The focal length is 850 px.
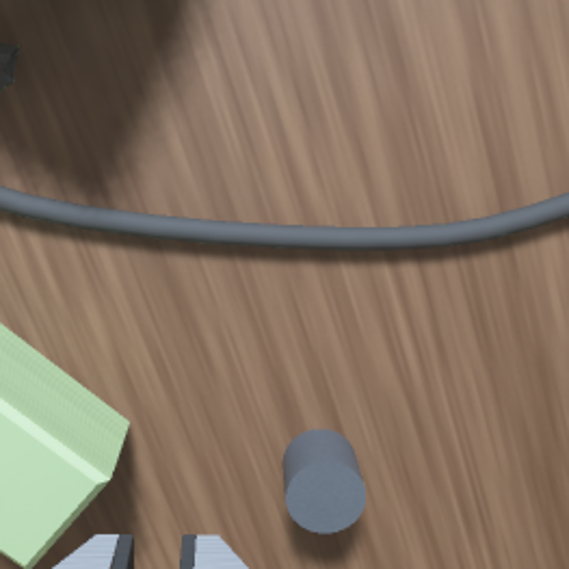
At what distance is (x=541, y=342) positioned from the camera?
16.8 cm

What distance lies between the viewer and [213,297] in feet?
0.534

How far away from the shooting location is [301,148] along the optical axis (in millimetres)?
158

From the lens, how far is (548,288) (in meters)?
0.165

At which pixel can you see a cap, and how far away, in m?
[323, 481], 0.155 m

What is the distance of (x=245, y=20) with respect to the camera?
0.152 m
